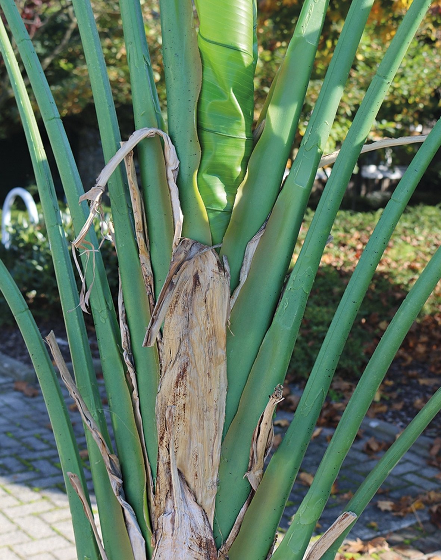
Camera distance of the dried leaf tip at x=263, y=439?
143.8 cm

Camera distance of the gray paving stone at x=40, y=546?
356.6 cm

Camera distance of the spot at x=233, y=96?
148.3 cm

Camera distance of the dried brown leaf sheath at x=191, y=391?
143.8 cm

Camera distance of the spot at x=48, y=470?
433.8 cm

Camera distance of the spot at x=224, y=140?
148.5 cm

